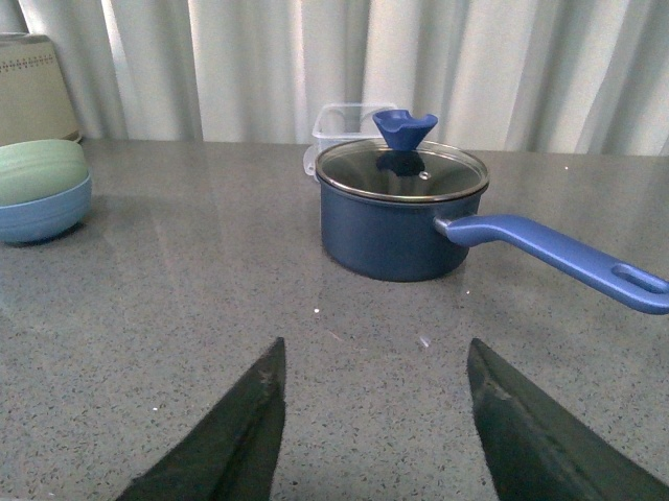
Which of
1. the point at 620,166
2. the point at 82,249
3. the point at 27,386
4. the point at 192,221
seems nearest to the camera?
the point at 27,386

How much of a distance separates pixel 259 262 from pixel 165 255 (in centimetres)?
10.1

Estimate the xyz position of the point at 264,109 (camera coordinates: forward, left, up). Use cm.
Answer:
(78.1, 13.2, 27.6)

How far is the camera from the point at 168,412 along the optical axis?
265 millimetres

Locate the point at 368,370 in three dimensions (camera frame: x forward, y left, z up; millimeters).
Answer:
(297, -24, -82)

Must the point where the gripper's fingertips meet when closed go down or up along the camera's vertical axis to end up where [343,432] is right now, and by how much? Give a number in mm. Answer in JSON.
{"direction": "down", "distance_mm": 86}

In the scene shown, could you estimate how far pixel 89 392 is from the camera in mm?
278

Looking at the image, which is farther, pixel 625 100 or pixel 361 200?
pixel 625 100

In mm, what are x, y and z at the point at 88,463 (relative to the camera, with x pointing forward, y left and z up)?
(236, 141, -119)

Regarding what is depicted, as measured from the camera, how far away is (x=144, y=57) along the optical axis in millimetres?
716

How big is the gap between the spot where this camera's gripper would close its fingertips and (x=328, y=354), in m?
0.216

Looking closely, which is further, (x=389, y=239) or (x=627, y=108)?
(x=627, y=108)

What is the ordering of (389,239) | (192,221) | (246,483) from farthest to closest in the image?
(192,221) > (389,239) > (246,483)

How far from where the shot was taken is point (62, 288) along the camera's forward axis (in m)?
0.380

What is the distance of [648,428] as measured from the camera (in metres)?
0.258

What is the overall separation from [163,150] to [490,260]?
594 millimetres

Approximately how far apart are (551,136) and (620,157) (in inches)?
4.72

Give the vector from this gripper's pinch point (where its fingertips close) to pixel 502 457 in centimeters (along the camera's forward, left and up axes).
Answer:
(-1.6, -2.6, -1.9)

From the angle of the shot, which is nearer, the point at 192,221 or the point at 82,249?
the point at 82,249

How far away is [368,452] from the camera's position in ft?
0.792

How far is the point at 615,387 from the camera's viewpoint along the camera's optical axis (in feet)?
0.935

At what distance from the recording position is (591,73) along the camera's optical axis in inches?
27.05

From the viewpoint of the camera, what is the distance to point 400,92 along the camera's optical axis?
0.713 m

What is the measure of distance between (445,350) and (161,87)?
69.8 cm

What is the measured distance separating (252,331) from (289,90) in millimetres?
552

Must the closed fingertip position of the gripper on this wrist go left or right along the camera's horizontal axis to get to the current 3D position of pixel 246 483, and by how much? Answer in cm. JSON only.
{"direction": "left", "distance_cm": 2.4}

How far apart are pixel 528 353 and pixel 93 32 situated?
0.837 m
